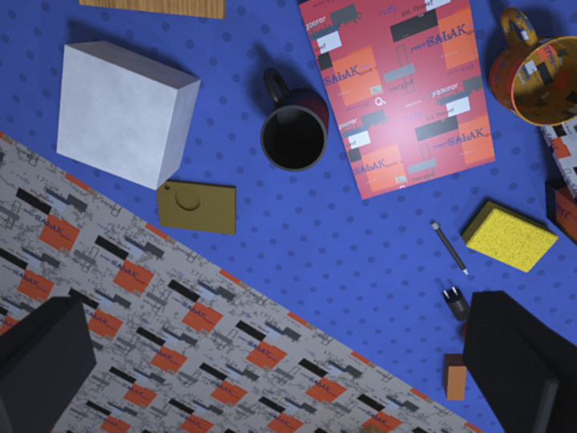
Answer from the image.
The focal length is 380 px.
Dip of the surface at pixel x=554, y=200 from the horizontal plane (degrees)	90
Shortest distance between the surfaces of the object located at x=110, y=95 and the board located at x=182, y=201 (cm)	1.8
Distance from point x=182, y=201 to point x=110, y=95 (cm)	18.2
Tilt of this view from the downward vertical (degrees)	28
